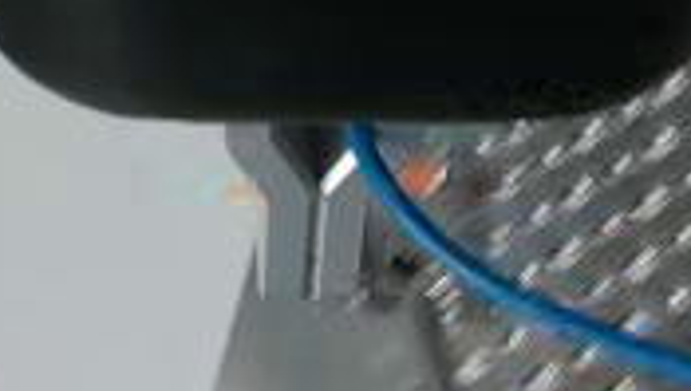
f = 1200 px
Question: I want to know how far the spot at pixel (x=661, y=341) is from the camera. (in meters) Roughly is fine. Number only.
Answer: 0.34

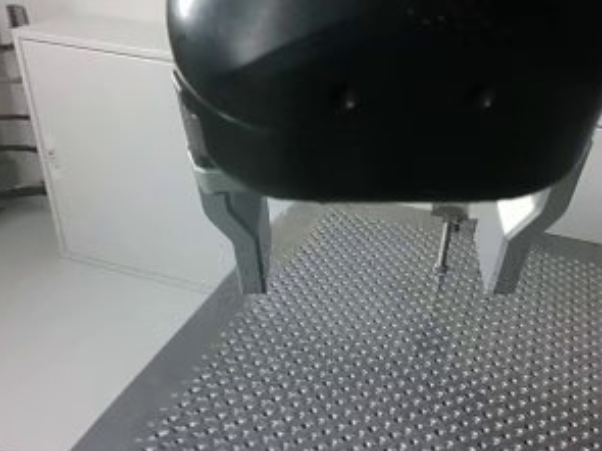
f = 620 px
Question: I want to know how far the white cabinet at (x=115, y=158) is from the camera. (in meters) Roughly is fine. Number only.
Answer: 1.76

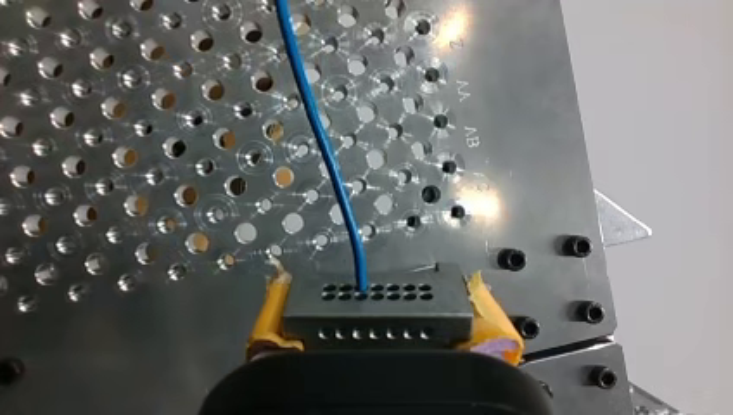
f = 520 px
Question: I want to know how far the perforated table at (x=526, y=104) is from the camera. (in meters) Roughly is fine. Number only.
Answer: 0.23

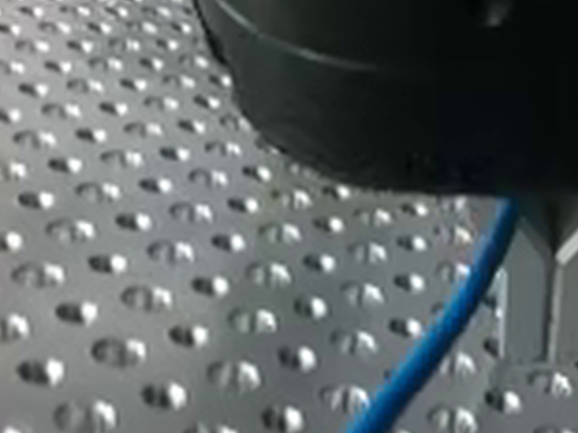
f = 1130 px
Question: I want to know how far the spot at pixel (x=419, y=319) is from the camera. (in meters) Roughly is fine. Number only.
Answer: 0.23

